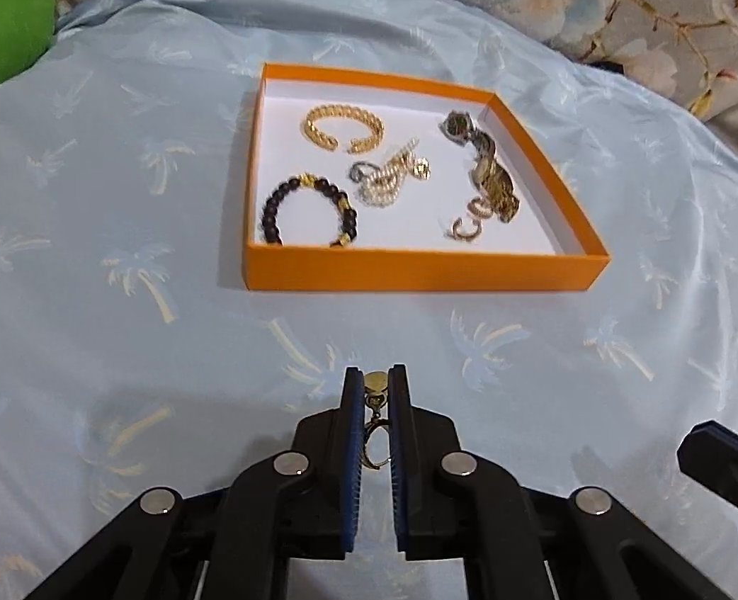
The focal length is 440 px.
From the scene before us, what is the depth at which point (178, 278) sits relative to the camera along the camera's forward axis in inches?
7.84

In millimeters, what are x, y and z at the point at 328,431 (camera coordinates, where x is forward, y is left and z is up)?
(94, 9, -30)

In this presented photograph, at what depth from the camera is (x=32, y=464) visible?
0.412 feet

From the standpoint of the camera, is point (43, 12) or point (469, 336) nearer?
point (469, 336)

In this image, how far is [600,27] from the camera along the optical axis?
441mm

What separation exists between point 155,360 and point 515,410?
163mm

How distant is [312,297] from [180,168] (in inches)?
5.04

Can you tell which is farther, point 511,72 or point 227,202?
point 511,72

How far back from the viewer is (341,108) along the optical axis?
31.7 centimetres

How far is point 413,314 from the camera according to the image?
21.6cm

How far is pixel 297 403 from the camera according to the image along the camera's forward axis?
0.573 ft

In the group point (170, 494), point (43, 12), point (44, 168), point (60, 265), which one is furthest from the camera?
point (43, 12)

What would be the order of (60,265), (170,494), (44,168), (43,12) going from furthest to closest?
(43,12)
(44,168)
(60,265)
(170,494)

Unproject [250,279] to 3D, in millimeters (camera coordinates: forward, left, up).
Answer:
(197, 55, 9)

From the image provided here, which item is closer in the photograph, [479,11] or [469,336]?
[469,336]

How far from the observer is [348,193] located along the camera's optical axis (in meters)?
0.265

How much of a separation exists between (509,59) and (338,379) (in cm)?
37.8

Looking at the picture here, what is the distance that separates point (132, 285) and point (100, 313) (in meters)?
0.022

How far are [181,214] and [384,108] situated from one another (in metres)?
0.203

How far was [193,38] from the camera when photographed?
343 millimetres

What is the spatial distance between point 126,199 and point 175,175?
0.036 m

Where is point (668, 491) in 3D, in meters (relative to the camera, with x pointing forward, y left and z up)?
(0.174, -0.157, -0.105)

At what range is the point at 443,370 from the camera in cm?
19.9
